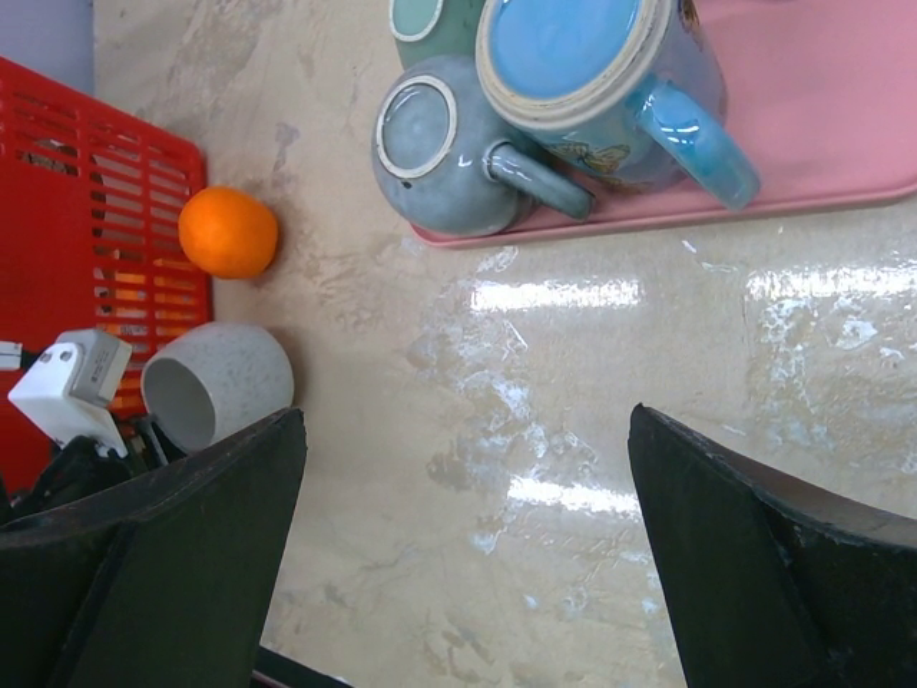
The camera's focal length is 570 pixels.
Which side of the pink tray at pixel (831, 116) would you tap to send it away from the middle of the picture, left or right?
left
With x increasing rightward, is the step dx from the image centre to the round orange fruit at pixel (227, 231) positive?
no
